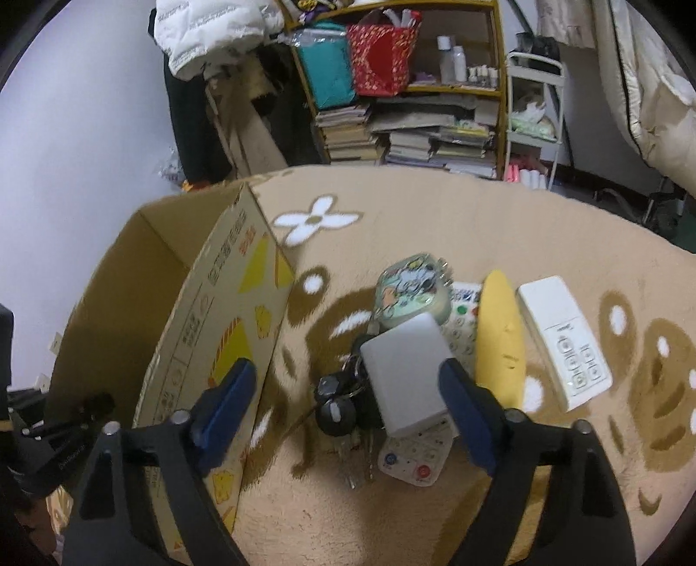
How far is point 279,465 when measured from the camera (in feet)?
0.514

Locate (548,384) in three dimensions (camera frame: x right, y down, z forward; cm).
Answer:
(14.5, 6.9, 14.5)

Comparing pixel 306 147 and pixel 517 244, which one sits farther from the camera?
pixel 306 147

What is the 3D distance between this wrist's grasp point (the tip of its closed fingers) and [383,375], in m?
0.032

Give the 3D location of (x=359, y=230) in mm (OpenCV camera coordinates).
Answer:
(12, -61, 274)

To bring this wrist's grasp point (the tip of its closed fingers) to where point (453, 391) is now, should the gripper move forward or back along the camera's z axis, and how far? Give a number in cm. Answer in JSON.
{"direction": "back", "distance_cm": 4.0}

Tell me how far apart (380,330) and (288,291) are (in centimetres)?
9.1

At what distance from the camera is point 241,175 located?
97.9 centimetres

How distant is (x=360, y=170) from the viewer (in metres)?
0.367

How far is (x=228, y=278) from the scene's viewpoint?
15.2 centimetres

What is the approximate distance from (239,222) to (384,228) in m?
0.155

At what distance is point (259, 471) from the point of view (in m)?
0.155

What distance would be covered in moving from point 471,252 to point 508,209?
0.301 ft

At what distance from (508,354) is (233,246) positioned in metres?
0.188

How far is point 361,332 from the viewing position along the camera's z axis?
205 millimetres

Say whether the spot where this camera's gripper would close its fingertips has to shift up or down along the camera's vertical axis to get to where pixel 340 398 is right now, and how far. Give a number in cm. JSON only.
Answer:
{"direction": "down", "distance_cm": 3.3}

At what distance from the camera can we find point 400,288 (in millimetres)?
188

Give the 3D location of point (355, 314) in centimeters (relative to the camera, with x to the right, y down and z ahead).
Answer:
(0.6, 2.0, 21.5)

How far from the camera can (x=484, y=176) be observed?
836mm

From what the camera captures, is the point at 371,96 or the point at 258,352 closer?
the point at 258,352

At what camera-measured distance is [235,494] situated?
140 millimetres

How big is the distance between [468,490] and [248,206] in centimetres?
23.7

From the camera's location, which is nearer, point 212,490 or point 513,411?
point 513,411

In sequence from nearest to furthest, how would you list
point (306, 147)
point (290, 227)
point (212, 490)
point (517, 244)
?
point (212, 490)
point (517, 244)
point (290, 227)
point (306, 147)

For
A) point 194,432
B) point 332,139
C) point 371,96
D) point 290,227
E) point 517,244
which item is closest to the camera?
point 194,432

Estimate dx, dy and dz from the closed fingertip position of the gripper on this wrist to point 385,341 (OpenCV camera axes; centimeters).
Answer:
(2.2, -0.4, 3.2)

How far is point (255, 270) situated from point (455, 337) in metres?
0.147
